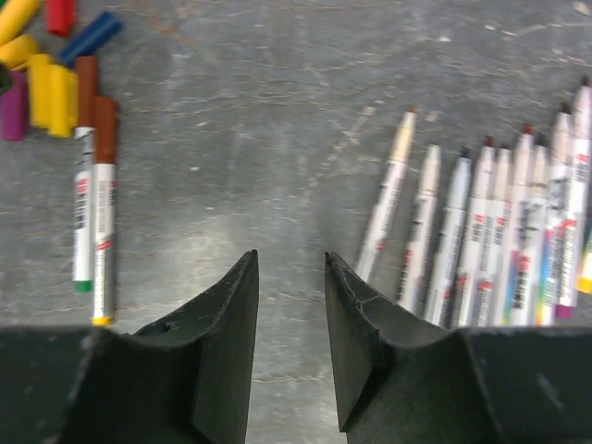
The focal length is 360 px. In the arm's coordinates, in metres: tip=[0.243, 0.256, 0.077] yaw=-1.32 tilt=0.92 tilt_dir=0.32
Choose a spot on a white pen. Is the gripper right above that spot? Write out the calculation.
White pen: pixel (379, 227)
Spot straight below the gripper: (301, 254)
Offset right in the picture ≈ 0.045 m
Offset up in the picture ≈ 0.016 m
Picture right, in the arm's axes = (cos(yaw), sin(yaw)) = (cos(-1.32), sin(-1.32)) = (0.248, -0.969)
Picture up, in the arm's axes = (-sin(yaw), cos(yaw)) = (0.969, 0.248)
Move = offset right × picture right + offset up × picture up = 0.045 × (0.248, -0.969) + 0.016 × (0.969, 0.248) = (0.027, -0.040) m
Target = tip + move = (0.243, 0.256) + (0.027, -0.040) = (0.270, 0.216) m
Length of the move = √(0.027² + (-0.040)²) = 0.048 m
Lined up (within 0.02 m)? 0.048 ≥ 0.02, so no
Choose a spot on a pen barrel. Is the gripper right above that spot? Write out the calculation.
Pen barrel: pixel (104, 314)
Spot straight below the gripper: (301, 254)
Offset right in the picture ≈ -0.122 m
Offset up in the picture ≈ -0.037 m
Picture right, in the arm's axes = (cos(yaw), sin(yaw)) = (cos(-1.32), sin(-1.32)) = (0.248, -0.969)
Picture up, in the arm's axes = (-sin(yaw), cos(yaw)) = (0.969, 0.248)
Move = offset right × picture right + offset up × picture up = -0.122 × (0.248, -0.969) + (-0.037) × (0.969, 0.248) = (-0.066, 0.109) m
Target = tip + move = (0.243, 0.256) + (-0.066, 0.109) = (0.177, 0.365) m
Length of the move = √((-0.066)² + 0.109²) = 0.127 m
Lined up (within 0.02 m)? 0.127 ≥ 0.02, so no
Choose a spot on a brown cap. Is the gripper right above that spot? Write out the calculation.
Brown cap: pixel (87, 67)
Spot straight below the gripper: (301, 254)
Offset right in the picture ≈ -0.126 m
Offset up in the picture ≈ 0.112 m
Picture right, in the arm's axes = (cos(yaw), sin(yaw)) = (cos(-1.32), sin(-1.32)) = (0.248, -0.969)
Picture up, in the arm's axes = (-sin(yaw), cos(yaw)) = (0.969, 0.248)
Move = offset right × picture right + offset up × picture up = -0.126 × (0.248, -0.969) + 0.112 × (0.969, 0.248) = (0.077, 0.150) m
Target = tip + move = (0.243, 0.256) + (0.077, 0.150) = (0.320, 0.406) m
Length of the move = √(0.077² + 0.150²) = 0.169 m
Lined up (within 0.02 m)? 0.169 ≥ 0.02, so no
